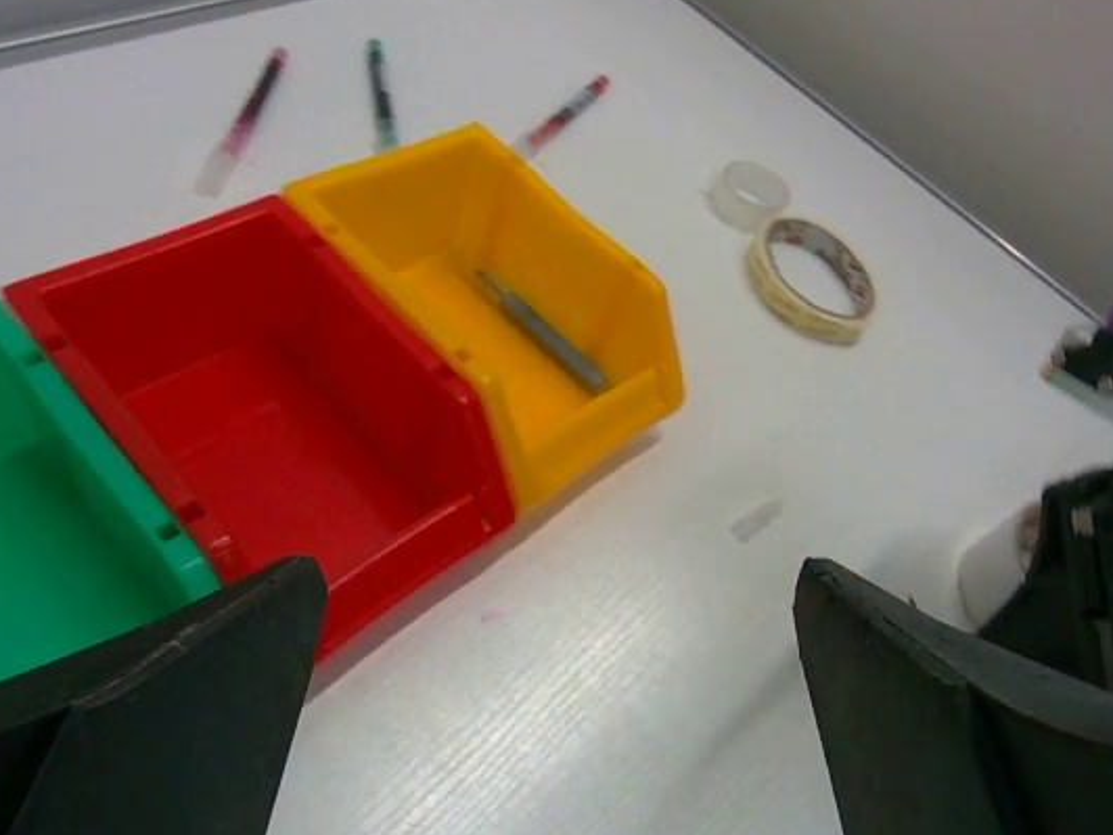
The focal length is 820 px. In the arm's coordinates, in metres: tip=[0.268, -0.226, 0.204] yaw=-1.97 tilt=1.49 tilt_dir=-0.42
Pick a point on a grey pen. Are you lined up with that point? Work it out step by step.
Grey pen: at (578, 367)
Where the gripper would land if lowered straight down: (444, 820)
Gap right in the image ≈ 0.049 m
Gap up in the image ≈ 0.232 m
Image right, in the arm's axes = (cos(yaw), sin(yaw)) = (cos(-1.97), sin(-1.97)) = (-0.389, -0.921)
Image up, in the arm's axes = (-sin(yaw), cos(yaw)) = (0.921, -0.389)
Move = gap right · image right + gap up · image up = 0.049 · (-0.389, -0.921) + 0.232 · (0.921, -0.389) = (0.195, -0.135) m
Target = tip + move = (0.268, -0.226) + (0.195, -0.135) = (0.463, -0.361) m
Length of the move = √(0.195² + (-0.135)²) = 0.237 m
Lined up (within 0.02 m)? 0.237 ≥ 0.02, so no
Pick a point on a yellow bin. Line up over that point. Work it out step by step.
Yellow bin: at (421, 216)
Where the gripper would land if lowered straight down: (444, 820)
Gap right in the image ≈ -0.045 m
Gap up in the image ≈ 0.295 m
Image right, in the arm's axes = (cos(yaw), sin(yaw)) = (cos(-1.97), sin(-1.97)) = (-0.389, -0.921)
Image up, in the arm's axes = (-sin(yaw), cos(yaw)) = (0.921, -0.389)
Move = gap right · image right + gap up · image up = -0.045 · (-0.389, -0.921) + 0.295 · (0.921, -0.389) = (0.289, -0.073) m
Target = tip + move = (0.268, -0.226) + (0.289, -0.073) = (0.557, -0.299) m
Length of the move = √(0.289² + (-0.073)²) = 0.298 m
Lined up before moving (within 0.02 m)? 0.298 ≥ 0.02, so no
